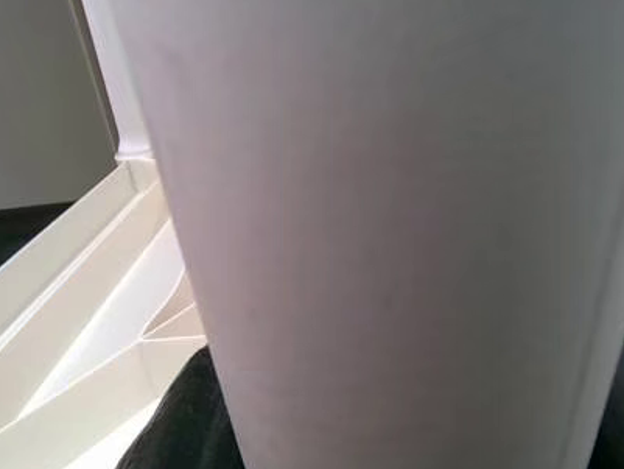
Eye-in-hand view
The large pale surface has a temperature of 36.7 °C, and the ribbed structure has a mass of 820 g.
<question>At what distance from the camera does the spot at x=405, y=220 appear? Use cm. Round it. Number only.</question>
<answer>5</answer>
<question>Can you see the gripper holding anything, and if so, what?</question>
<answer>No clear grip visible</answer>
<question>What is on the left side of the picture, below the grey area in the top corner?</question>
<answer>It is a brightly lit, off-white structure with raised ribs.</answer>
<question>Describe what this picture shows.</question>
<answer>A smooth, pale grey surface that narrows toward the bottom fills most of the close-up view, with a bright off-white ribbed structure to its left and something dark near the bottom.</answer>
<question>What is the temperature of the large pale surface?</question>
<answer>36.7 °C</answer>
